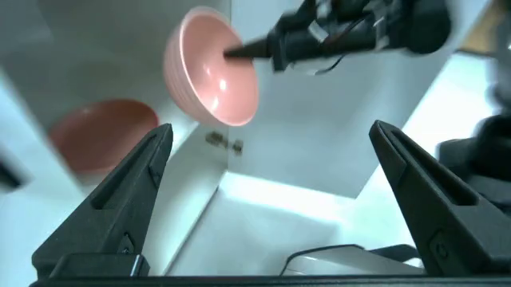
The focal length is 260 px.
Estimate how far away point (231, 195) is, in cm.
86.8
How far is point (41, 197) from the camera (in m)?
0.199
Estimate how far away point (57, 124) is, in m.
0.450
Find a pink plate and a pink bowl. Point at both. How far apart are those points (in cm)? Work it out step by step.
Pink plate: at (100, 131), depth ≈ 44.4 cm
Pink bowl: at (211, 83), depth ≈ 37.9 cm
Gap in the image plane ≈ 21.1 cm
Depth gap = 44.4 - 37.9 = 6.5 cm
Straight-line distance = √(gap in the image plane² + depth gap²) = √(21.1² + 6.5²) = 22.1 cm
